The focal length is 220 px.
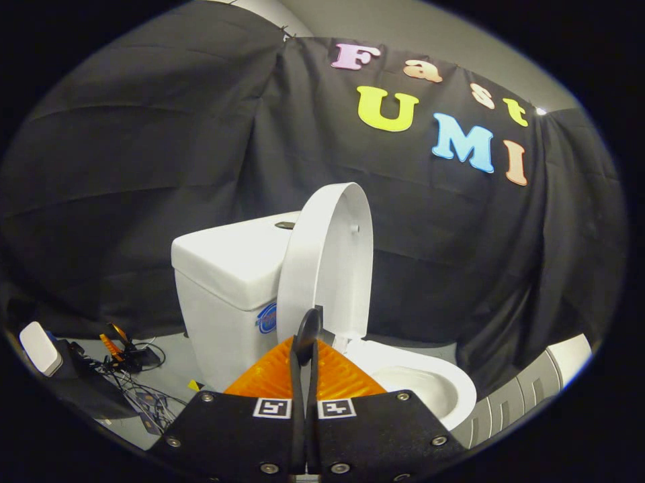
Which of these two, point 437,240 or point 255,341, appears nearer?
point 255,341

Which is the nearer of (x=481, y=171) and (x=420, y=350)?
(x=481, y=171)

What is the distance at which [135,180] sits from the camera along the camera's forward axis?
668 millimetres

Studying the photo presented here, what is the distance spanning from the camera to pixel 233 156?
39.50 inches

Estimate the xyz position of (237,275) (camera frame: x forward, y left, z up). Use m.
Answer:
(0.176, 0.073, -0.034)

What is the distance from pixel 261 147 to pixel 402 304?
1223 millimetres

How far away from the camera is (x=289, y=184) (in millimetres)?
1050

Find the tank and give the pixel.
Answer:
[230, 268]

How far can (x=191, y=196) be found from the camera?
92.6 centimetres

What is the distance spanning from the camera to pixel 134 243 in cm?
75.1

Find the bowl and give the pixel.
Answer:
(445, 382)

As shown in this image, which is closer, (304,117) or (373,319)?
(304,117)

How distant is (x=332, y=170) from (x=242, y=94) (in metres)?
0.742

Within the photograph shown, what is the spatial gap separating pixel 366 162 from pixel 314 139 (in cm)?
29.4

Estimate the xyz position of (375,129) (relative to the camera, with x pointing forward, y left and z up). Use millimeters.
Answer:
(934, -279, 649)

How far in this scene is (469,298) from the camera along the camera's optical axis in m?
0.992

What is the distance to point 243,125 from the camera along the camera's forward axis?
0.958 m

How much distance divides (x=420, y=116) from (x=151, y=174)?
4.545 ft

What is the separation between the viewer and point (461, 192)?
35.26 inches
